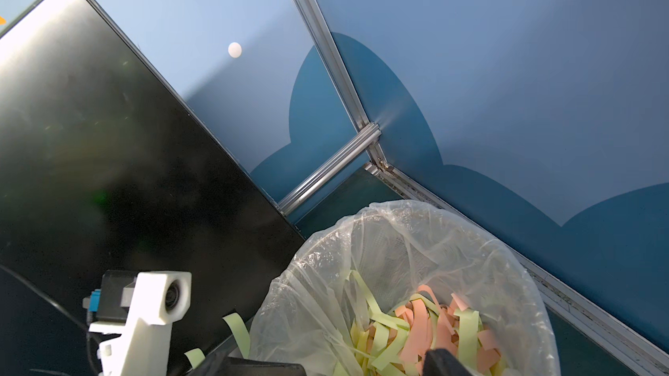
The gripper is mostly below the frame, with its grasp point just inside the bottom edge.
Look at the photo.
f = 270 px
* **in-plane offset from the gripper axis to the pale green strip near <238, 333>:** Left by 5 in and down by 9 in.
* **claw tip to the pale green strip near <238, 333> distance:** 13 in.
